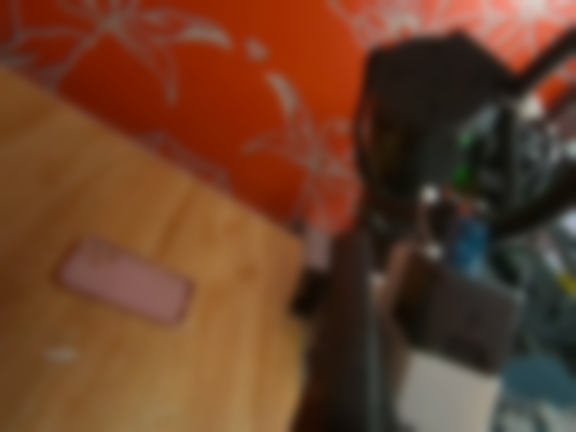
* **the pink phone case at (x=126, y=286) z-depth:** 43.1 cm
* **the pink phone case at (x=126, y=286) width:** 7.2 cm
